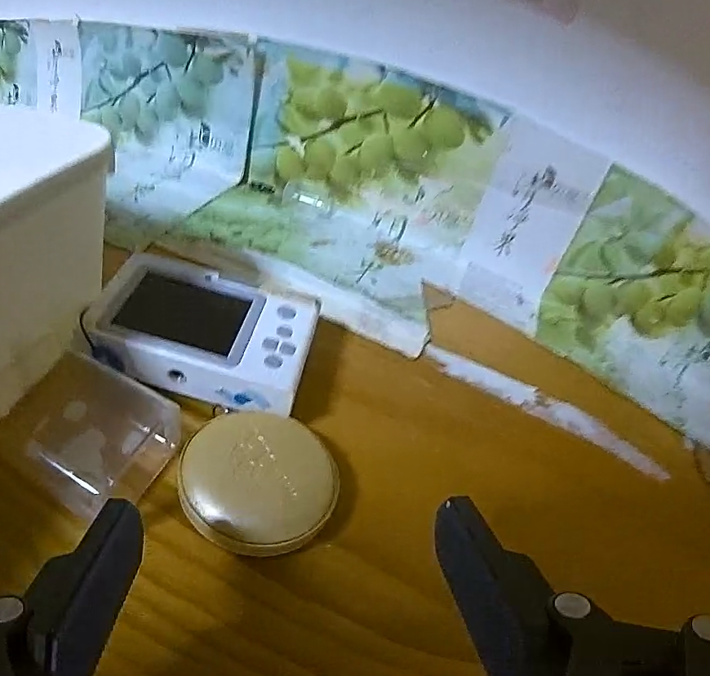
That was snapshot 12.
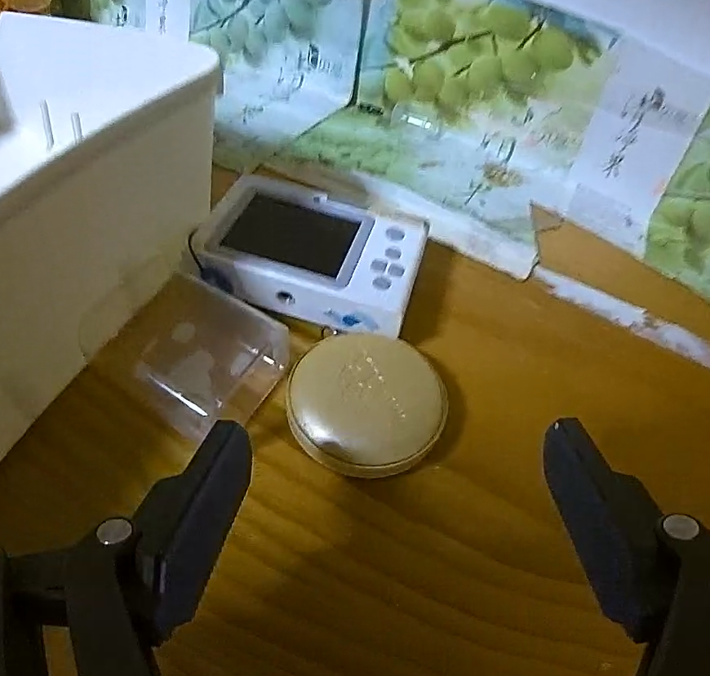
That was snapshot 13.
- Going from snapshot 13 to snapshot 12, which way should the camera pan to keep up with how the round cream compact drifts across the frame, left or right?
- Left.
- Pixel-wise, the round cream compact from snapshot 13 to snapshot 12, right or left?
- Left.
